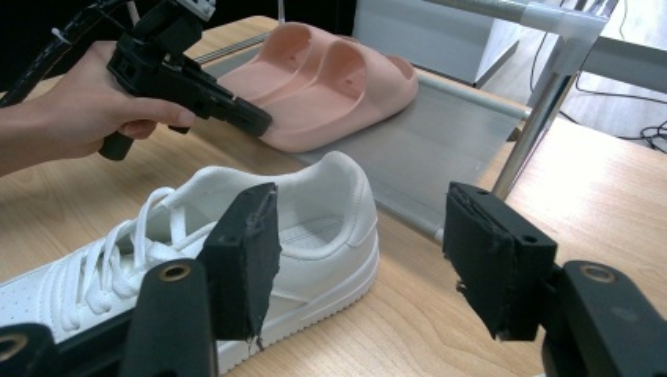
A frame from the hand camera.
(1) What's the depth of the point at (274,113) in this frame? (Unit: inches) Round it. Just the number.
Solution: 15
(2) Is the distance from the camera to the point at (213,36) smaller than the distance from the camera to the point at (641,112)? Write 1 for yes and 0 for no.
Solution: 1
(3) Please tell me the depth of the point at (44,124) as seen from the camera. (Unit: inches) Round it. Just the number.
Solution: 10
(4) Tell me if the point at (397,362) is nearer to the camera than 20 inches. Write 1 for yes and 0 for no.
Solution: 1
